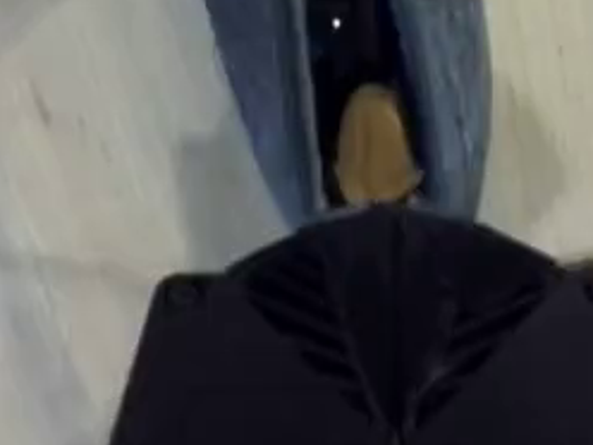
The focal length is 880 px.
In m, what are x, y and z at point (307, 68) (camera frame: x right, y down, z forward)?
(0.003, -0.041, 0.232)

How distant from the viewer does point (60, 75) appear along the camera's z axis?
310 mm

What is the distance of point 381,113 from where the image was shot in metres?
0.286

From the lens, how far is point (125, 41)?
1.006ft

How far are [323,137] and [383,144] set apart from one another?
2.0 cm

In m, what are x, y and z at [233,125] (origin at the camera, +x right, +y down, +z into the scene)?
(-0.023, -0.036, 0.322)

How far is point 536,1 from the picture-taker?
0.310 m

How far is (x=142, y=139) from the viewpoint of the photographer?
32.1cm

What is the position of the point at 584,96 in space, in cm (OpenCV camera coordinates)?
(11.1, -4.8, 32.6)

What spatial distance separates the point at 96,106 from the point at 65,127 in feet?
0.044

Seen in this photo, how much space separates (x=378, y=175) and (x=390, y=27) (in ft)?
0.165

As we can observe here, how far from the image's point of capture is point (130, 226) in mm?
335

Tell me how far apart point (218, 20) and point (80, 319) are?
0.457 ft

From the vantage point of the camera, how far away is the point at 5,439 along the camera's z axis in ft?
1.209

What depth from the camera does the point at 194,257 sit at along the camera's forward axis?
0.342m

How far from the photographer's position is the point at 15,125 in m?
0.316
